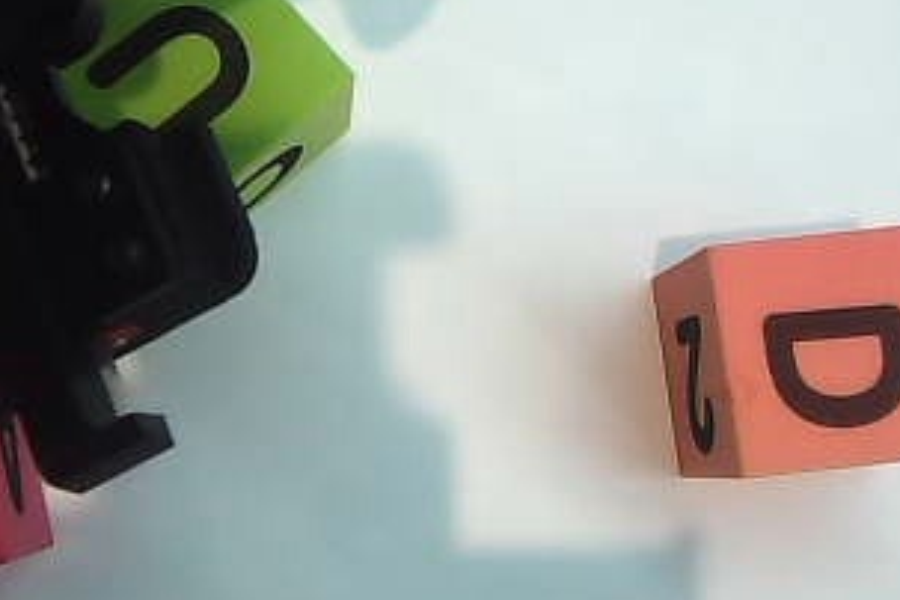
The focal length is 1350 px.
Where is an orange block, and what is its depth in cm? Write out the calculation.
Pixel: (812, 357)
Edges: (800, 235), (825, 468)
Span in the image = √((825 − 800)² + (468 − 235)²) = 234 px
Real span ≈ 5.0 cm
Distance = focal length × real span / span in the image = 1350 × 5.0 / 234 = 28.8 cm
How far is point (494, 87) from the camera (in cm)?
34.8
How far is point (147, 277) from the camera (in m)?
0.202
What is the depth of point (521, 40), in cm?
35.0
